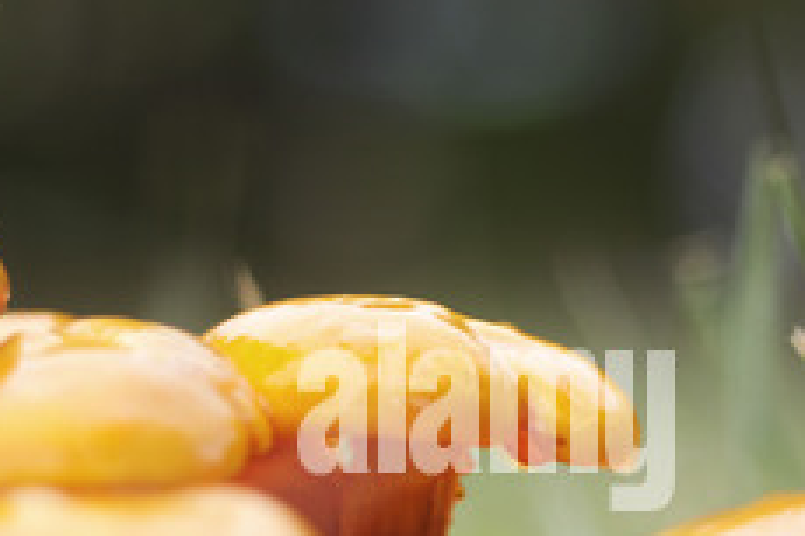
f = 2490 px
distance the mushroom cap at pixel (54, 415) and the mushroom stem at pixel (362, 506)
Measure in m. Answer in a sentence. They're about 0.058 m apart.
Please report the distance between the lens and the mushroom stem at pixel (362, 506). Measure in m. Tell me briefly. Approximately 0.319 m.
